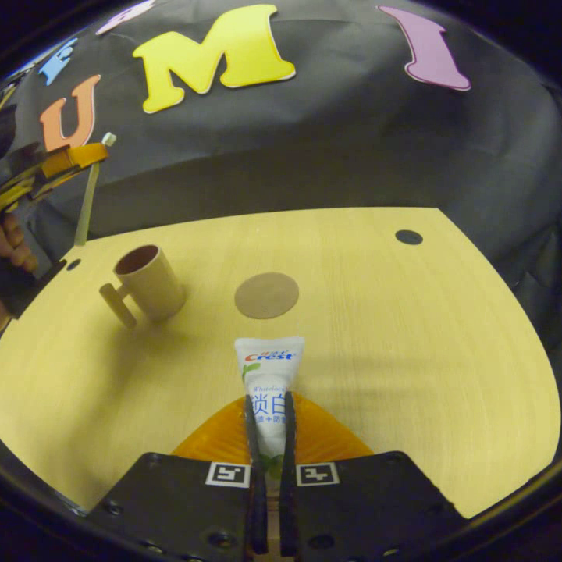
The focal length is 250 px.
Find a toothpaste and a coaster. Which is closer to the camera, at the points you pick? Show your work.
Toothpaste: at (268, 357), depth: about 16.0 cm
Coaster: at (268, 291), depth: about 35.9 cm
Comparison: 16.0 < 35.9
Answer: toothpaste
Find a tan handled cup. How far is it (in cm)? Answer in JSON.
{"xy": [144, 270], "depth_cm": 28.6}
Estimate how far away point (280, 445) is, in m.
0.09
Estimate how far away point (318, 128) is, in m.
0.37
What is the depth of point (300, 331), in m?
0.30
